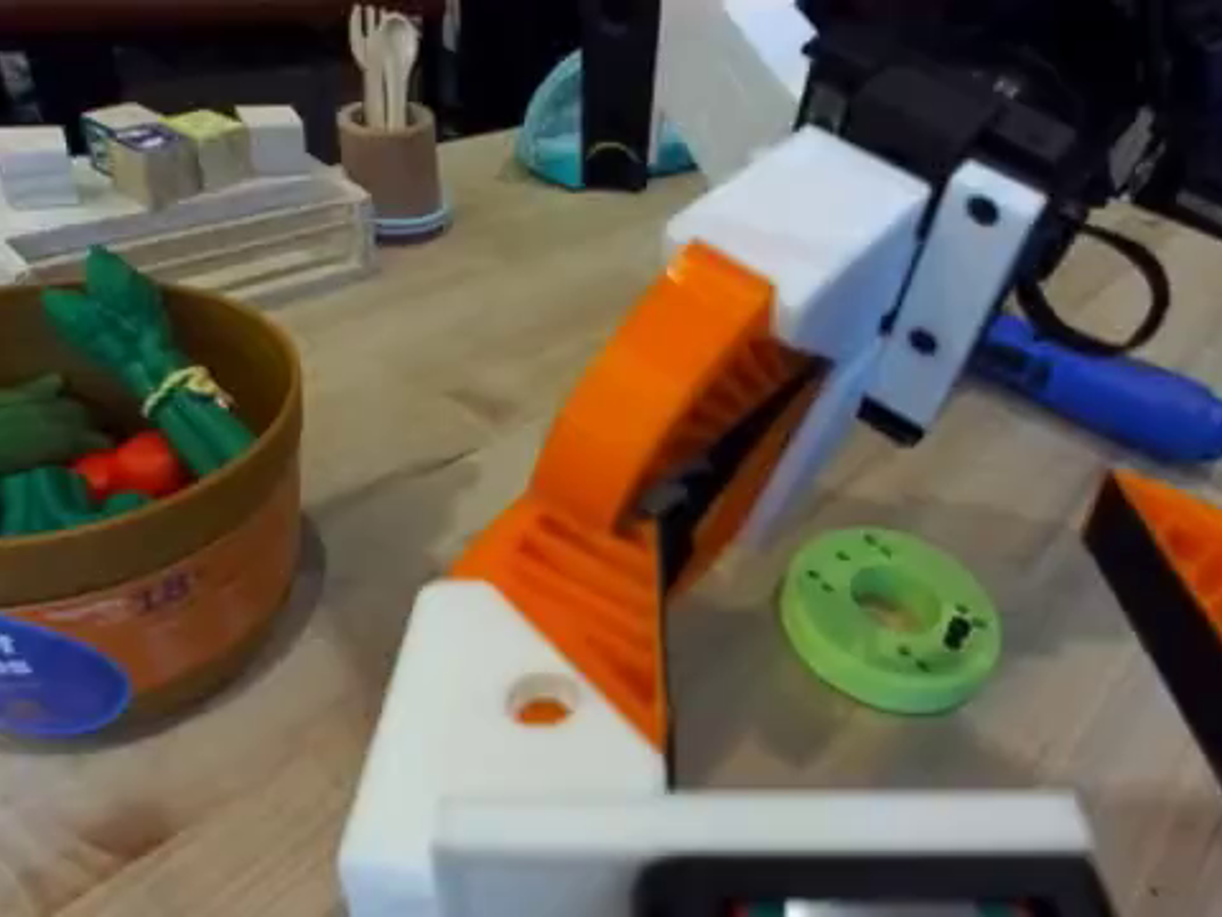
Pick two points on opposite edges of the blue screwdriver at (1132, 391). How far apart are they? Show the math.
Physical size ≈ 4.3 cm
Opposite edges: (1113, 438), (1144, 365)
Size in the image = √((1144 − 1113)² + (438 − 365)²) = 79 px
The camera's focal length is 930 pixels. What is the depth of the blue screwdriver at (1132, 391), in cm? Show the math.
Depth = focal length × physical size ÷ size in the image = 930 × 4.3 ÷ 79 = 50.6 cm
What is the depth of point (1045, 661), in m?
0.39
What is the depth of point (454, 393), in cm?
47.5
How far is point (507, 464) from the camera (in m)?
0.44
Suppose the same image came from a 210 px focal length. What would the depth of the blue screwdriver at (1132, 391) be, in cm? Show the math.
Depth = focal length × physical size ÷ size in the image = 210 × 4.3 ÷ 79 = 11.4 cm
